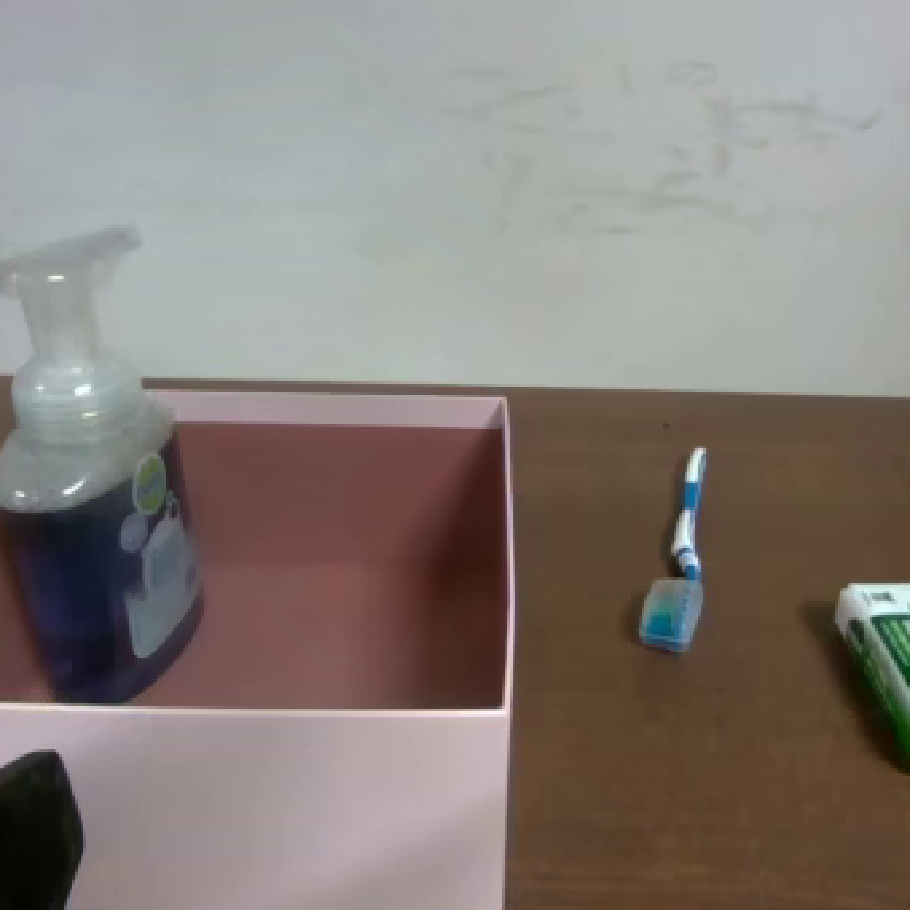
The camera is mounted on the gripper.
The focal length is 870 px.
Sideways bump of the bottle located at (87, 487) with the gripper: trailing edge is left or right, camera view? Return JSON.
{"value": "right"}
If this photo were flipped top-to-bottom, on which side of centre would the bottle located at (87, 487) be: right or left? Return JSON.
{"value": "left"}
